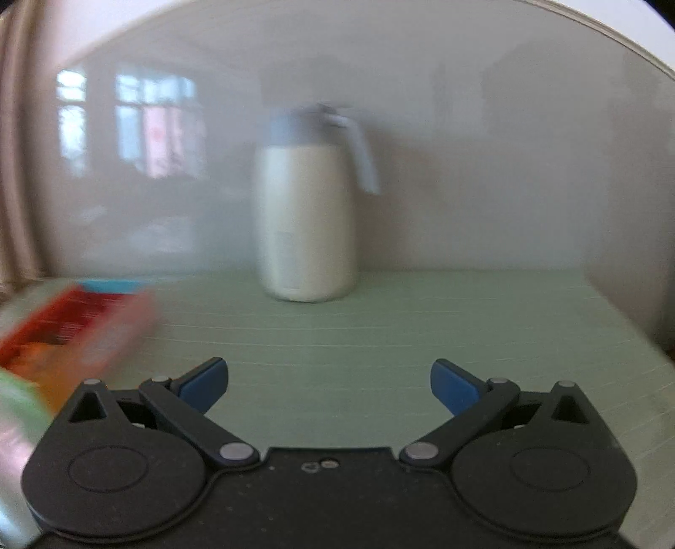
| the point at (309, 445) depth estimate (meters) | 0.225 |
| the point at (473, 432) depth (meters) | 0.061 |
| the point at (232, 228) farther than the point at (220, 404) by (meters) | 0.271 |
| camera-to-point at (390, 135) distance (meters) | 0.447 |
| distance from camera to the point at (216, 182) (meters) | 0.507 |
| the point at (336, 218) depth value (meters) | 0.399 |
